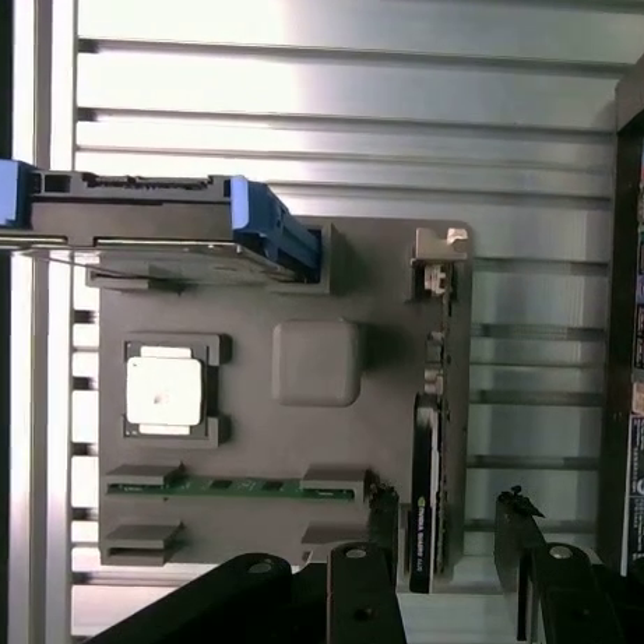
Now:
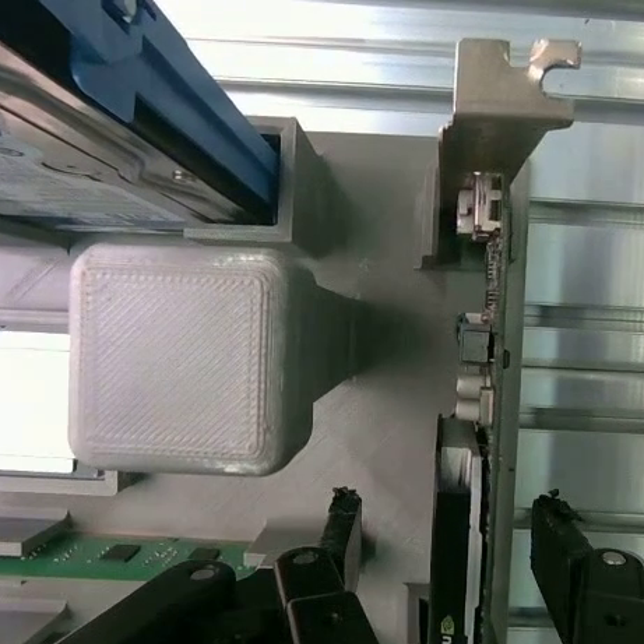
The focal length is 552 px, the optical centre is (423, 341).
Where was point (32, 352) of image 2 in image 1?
[164, 360]
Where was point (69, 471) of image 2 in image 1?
[187, 433]
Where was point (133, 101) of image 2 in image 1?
[277, 251]
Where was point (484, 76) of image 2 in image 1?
[427, 241]
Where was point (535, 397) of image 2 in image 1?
[480, 383]
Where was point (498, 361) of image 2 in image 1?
[445, 361]
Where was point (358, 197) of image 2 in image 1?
[364, 258]
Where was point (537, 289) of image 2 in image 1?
[480, 314]
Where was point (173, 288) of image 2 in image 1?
[312, 337]
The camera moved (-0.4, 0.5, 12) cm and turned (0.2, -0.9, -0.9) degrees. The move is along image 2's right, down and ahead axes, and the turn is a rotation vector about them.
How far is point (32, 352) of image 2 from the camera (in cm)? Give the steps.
In image 1: (164, 360)
Lens distortion: small
With the camera's turn undone = (164, 360) rotated by (-0.2, 0.9, 0.9) degrees = (174, 358)
Parallax in x = 174 − 32 = 142 px
Pixels from centre = 174 − 423 = -249 px
Depth = (focal length × move right − pixels from centre × move ahead) / parallax = (552 × (-0.4) − (-249) × 12) / 142 = (-220.8 − (-2988)) / 142 = 2767.2 / 142 = 19.5 cm
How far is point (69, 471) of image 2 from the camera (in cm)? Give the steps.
In image 1: (187, 433)
Lens distortion: small
With the camera's turn undone = (187, 433) rotated by (-0.2, 0.9, 0.9) degrees = (196, 431)
Parallax in x = 196 − 69 = 127 px
Pixels from centre = 196 − 423 = -227 px
Depth = (focal length × move right − pixels from centre × move ahead) / parallax = (552 × (-0.4) − (-227) × 12) / 127 = (-220.8 − (-2724)) / 127 = 2503.2 / 127 = 19.7 cm
